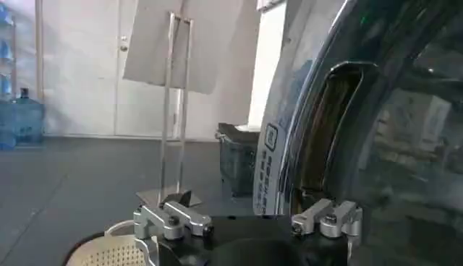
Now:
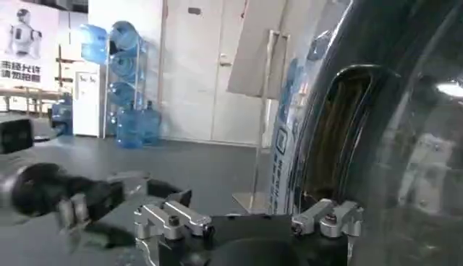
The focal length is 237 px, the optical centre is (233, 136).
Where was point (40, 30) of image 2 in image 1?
out of view
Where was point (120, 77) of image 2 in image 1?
out of view
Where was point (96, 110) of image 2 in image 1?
out of view
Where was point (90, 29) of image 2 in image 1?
out of view
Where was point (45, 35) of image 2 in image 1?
out of view
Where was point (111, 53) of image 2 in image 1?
out of view
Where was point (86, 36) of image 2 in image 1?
out of view
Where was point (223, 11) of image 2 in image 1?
out of view
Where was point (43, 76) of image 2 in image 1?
out of view
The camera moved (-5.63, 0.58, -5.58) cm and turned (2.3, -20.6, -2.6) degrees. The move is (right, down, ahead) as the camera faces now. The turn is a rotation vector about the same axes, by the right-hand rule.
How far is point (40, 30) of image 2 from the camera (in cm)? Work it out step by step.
Same point in image 1: out of view, so can't triangulate
Estimated depth ≈ 282.7 cm
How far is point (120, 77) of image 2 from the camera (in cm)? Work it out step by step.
Same point in image 1: out of view, so can't triangulate
Estimated depth ≈ 308.5 cm
